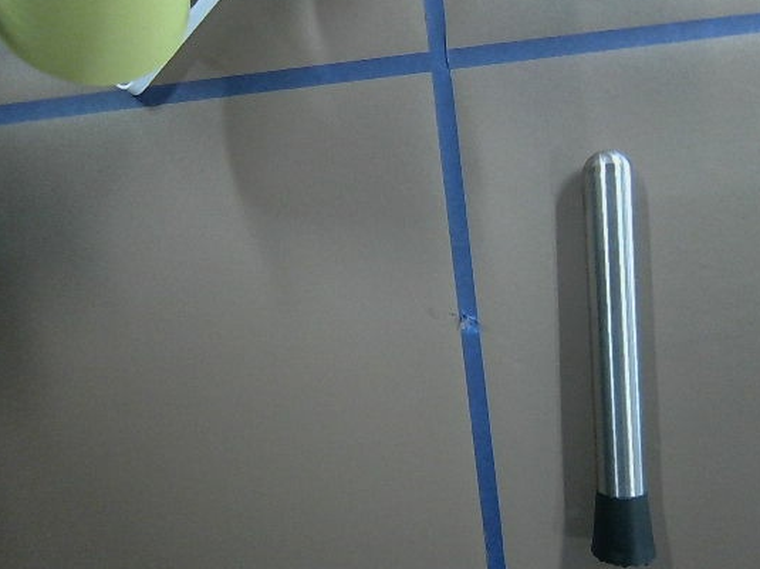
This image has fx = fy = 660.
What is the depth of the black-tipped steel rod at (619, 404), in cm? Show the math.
Actual size: about 20.9 cm
Edges: (614, 152), (623, 566)
Apparent size = sqrt((623 - 614)^2 + (566 - 152)^2) = 414 px
Distance from the camera = focal length * actual size / apparent size = 660 * 20.9 / 414 = 33.3 cm
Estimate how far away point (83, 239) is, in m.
0.341
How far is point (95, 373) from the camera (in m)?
0.347
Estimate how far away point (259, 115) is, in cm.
33.6
